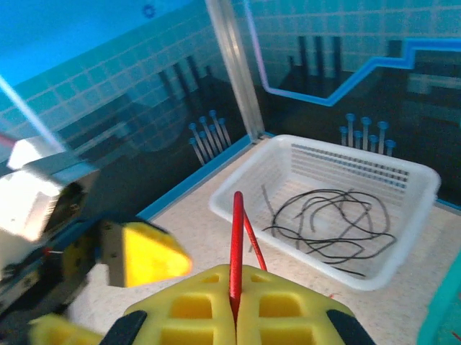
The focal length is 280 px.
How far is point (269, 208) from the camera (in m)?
0.646
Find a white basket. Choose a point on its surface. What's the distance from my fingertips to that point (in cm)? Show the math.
Where the fingertips would meet: pixel (235, 279), depth ≈ 9.3 cm
White basket: pixel (403, 180), depth ≈ 50.9 cm
Forward = object depth − fingertip depth = 50.9 − 9.3 = 41.6 cm
Right of the fingertips ≈ 31.2 cm
Down from the fingertips ≈ -2.6 cm
Distance = √(forward² + right² + down²) = √(41.6² + 31.2² + (-2.6)²) = 52.1 cm
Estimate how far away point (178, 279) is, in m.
0.578
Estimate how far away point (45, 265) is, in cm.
18.3
